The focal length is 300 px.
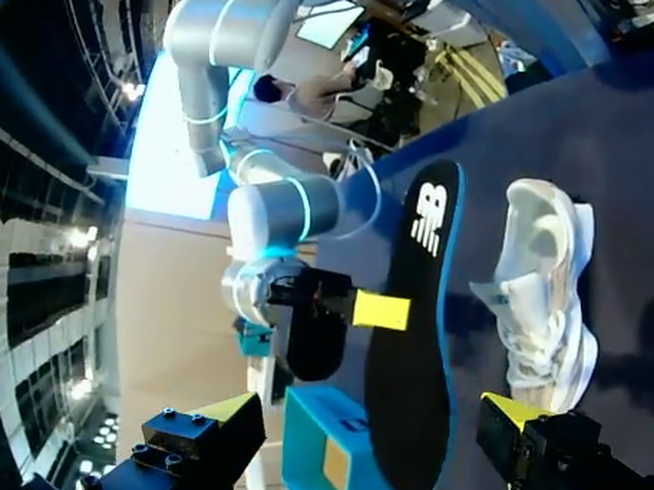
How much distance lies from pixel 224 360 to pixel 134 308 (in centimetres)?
88.8

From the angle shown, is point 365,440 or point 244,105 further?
point 244,105

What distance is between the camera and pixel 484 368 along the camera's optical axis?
1.219 feet

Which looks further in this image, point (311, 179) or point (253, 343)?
point (253, 343)

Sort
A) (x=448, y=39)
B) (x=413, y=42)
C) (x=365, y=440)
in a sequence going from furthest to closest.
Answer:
(x=413, y=42)
(x=448, y=39)
(x=365, y=440)

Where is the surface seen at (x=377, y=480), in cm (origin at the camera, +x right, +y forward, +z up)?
(7.4, 40.4, -40.6)

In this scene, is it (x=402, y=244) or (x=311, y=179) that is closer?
(x=402, y=244)

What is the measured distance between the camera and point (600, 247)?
25.1 centimetres

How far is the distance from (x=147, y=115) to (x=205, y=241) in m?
1.06

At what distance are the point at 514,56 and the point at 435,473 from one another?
130.6 cm

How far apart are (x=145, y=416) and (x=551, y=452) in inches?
113.40

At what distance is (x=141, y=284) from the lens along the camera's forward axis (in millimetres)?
2051

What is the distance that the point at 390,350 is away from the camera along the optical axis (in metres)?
0.21

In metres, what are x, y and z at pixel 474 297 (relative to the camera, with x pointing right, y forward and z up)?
(0.226, 0.425, -0.078)

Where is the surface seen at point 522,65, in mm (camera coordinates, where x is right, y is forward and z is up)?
(693, 826, 723)

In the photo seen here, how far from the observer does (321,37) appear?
7.218ft

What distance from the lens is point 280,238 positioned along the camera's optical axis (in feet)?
1.40

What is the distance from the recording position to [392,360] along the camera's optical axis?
0.20 meters

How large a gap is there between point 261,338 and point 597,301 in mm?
1683

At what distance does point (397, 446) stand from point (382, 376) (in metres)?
0.06

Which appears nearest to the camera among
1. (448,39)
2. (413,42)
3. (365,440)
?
(365,440)

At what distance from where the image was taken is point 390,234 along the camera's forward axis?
2.255 feet

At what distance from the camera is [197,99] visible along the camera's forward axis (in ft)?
1.58
